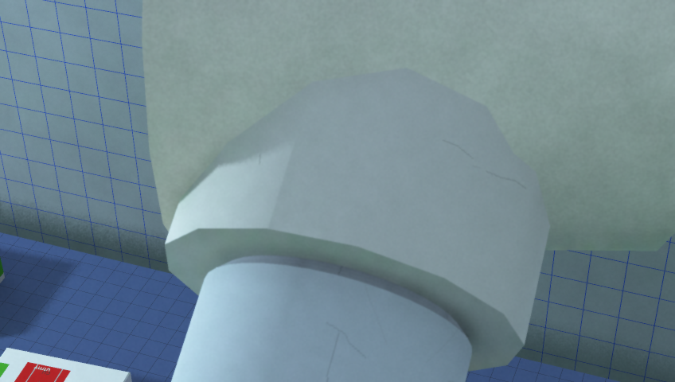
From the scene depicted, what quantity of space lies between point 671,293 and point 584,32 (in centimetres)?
84.2

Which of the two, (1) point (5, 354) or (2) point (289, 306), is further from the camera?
(1) point (5, 354)

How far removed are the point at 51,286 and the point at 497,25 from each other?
0.732 metres

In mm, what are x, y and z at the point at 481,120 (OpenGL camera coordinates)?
(28, 14, -246)

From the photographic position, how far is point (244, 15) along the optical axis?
244mm

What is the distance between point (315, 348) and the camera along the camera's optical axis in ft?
0.767

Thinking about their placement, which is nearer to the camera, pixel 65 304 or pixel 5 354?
pixel 5 354

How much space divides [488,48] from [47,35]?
3.063 feet

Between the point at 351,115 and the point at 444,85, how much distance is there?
20 mm

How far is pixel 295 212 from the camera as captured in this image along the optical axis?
235mm

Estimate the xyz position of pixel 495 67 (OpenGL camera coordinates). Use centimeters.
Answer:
(3.1, 2.4, -24.5)

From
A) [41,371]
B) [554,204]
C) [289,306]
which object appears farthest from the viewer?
[41,371]

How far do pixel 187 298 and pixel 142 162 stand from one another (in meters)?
0.288

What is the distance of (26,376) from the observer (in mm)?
812

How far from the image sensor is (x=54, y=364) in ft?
2.692

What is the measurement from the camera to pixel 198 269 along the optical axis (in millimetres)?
270

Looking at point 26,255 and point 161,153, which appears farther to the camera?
point 26,255

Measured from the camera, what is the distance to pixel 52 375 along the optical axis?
2.665 ft

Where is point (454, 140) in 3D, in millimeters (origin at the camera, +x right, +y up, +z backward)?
(23, 10, -243)

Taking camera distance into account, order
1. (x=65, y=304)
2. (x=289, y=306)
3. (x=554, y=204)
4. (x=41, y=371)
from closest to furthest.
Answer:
(x=289, y=306), (x=554, y=204), (x=41, y=371), (x=65, y=304)

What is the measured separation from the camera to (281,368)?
0.233 m

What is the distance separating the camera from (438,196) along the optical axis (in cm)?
23.9

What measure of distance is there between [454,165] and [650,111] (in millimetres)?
41
